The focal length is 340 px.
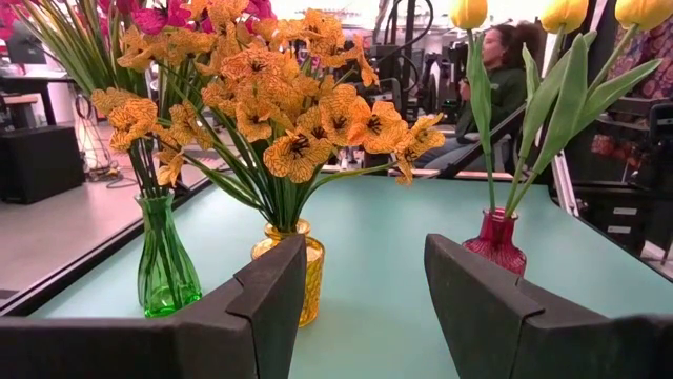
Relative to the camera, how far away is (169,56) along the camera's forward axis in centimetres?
24.1

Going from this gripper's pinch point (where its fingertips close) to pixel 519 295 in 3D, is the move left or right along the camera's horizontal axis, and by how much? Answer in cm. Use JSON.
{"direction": "right", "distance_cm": 2.5}

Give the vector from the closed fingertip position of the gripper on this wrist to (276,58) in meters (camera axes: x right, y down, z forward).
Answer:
(-0.050, -0.105, 0.109)

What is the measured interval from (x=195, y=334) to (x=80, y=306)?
1.415ft

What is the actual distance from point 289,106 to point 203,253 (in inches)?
12.94

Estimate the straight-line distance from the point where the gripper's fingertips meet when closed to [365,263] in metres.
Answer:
0.363

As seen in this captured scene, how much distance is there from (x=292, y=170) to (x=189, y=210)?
497 millimetres

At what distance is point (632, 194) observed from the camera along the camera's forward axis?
0.740 metres

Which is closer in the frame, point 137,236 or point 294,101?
point 294,101

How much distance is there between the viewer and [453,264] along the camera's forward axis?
0.085 meters

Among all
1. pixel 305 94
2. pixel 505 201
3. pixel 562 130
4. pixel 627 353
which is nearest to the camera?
pixel 627 353

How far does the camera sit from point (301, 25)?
0.741 feet

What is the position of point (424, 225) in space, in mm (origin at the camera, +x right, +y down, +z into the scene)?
(145, 57, 579)

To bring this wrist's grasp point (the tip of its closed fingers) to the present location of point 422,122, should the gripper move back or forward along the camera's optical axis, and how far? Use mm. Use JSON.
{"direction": "forward", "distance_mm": 96}

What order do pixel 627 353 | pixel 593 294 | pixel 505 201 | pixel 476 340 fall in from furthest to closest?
pixel 505 201, pixel 593 294, pixel 476 340, pixel 627 353

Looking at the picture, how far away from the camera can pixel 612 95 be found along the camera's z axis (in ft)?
0.900

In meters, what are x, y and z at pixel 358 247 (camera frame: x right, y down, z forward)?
(0.029, 0.082, 0.503)

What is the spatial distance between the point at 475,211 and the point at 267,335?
641 mm

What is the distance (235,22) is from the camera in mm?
245

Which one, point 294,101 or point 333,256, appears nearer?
point 294,101

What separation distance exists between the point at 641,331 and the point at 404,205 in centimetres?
62.5

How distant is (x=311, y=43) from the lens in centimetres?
22.0

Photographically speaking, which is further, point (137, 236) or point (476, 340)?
point (137, 236)

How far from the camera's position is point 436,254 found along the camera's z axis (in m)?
0.095

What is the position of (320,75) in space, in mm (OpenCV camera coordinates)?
(-12, -78, 229)

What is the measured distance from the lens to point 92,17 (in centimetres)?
25.5

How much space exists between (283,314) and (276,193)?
0.728 feet
